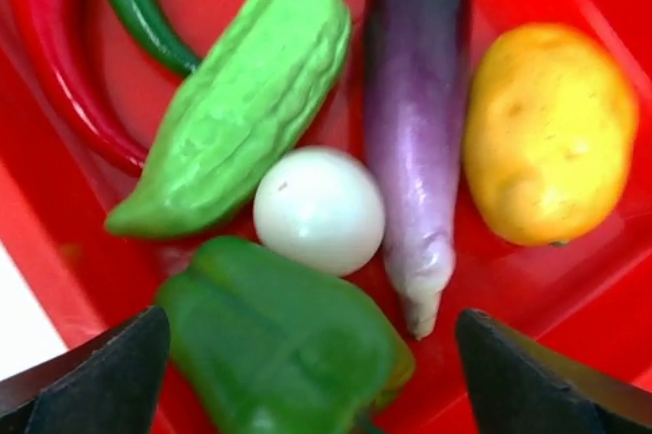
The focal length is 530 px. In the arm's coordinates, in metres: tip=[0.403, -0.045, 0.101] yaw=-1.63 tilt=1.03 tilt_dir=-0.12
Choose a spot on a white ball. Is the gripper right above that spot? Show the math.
White ball: pixel (321, 209)
Spot straight below the gripper: (310, 328)
Gap right in the image ≈ 0.004 m
Gap up in the image ≈ 0.044 m
Image right, in the arm's axes = (cos(yaw), sin(yaw)) = (cos(-1.63), sin(-1.63)) = (-0.059, -0.998)
Image up, in the arm's axes = (-sin(yaw), cos(yaw)) = (0.998, -0.059)
Move = gap right × image right + gap up × image up = 0.004 × (-0.059, -0.998) + 0.044 × (0.998, -0.059) = (0.044, -0.007) m
Target = tip + move = (0.403, -0.045) + (0.044, -0.007) = (0.447, -0.052) m
Length of the move = √(0.044² + (-0.007)²) = 0.045 m
Lined up (within 0.02 m)? 0.045 ≥ 0.02, so no
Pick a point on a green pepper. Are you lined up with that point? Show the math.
Green pepper: pixel (280, 355)
Spot straight below the gripper: (310, 328)
Gap right in the image ≈ -0.010 m
Gap up in the image ≈ -0.009 m
Image right, in the arm's axes = (cos(yaw), sin(yaw)) = (cos(-1.63), sin(-1.63)) = (-0.059, -0.998)
Image up, in the arm's axes = (-sin(yaw), cos(yaw)) = (0.998, -0.059)
Move = gap right × image right + gap up × image up = -0.010 × (-0.059, -0.998) + (-0.009) × (0.998, -0.059) = (-0.008, 0.011) m
Target = tip + move = (0.403, -0.045) + (-0.008, 0.011) = (0.395, -0.034) m
Length of the move = √((-0.008)² + 0.011²) = 0.014 m
Lined up (within 0.02 m)? 0.014 < 0.02, so yes
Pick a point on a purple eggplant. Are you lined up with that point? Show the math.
Purple eggplant: pixel (415, 119)
Spot straight below the gripper: (310, 328)
Gap right in the image ≈ 0.041 m
Gap up in the image ≈ 0.083 m
Image right, in the arm's axes = (cos(yaw), sin(yaw)) = (cos(-1.63), sin(-1.63)) = (-0.059, -0.998)
Image up, in the arm's axes = (-sin(yaw), cos(yaw)) = (0.998, -0.059)
Move = gap right × image right + gap up × image up = 0.041 × (-0.059, -0.998) + 0.083 × (0.998, -0.059) = (0.080, -0.046) m
Target = tip + move = (0.403, -0.045) + (0.080, -0.046) = (0.483, -0.091) m
Length of the move = √(0.080² + (-0.046)²) = 0.092 m
Lined up (within 0.02 m)? 0.092 ≥ 0.02, so no
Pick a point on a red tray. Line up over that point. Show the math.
Red tray: pixel (11, 241)
Spot straight below the gripper: (310, 328)
Gap right in the image ≈ -0.091 m
Gap up in the image ≈ 0.024 m
Image right, in the arm's axes = (cos(yaw), sin(yaw)) = (cos(-1.63), sin(-1.63)) = (-0.059, -0.998)
Image up, in the arm's axes = (-sin(yaw), cos(yaw)) = (0.998, -0.059)
Move = gap right × image right + gap up × image up = -0.091 × (-0.059, -0.998) + 0.024 × (0.998, -0.059) = (0.029, 0.089) m
Target = tip + move = (0.403, -0.045) + (0.029, 0.089) = (0.432, 0.044) m
Length of the move = √(0.029² + 0.089²) = 0.094 m
Lined up before moving (within 0.02 m)? 0.094 ≥ 0.02, so no
